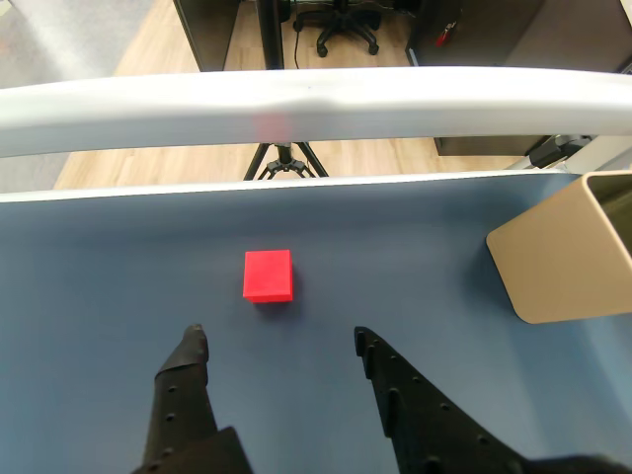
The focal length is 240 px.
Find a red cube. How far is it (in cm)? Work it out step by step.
Location: (269, 267)
Edge pixels: (244, 277), (291, 275)
Apparent size = √((291 − 244)² + (277 − 275)²) = 47 px
Physical size ≈ 3.1 cm
Depth = focal length × physical size / apparent size = 240 × 3.1 / 47 = 15.8 cm
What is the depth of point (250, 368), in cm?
17.2
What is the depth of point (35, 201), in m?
0.206
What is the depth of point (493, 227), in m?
0.208
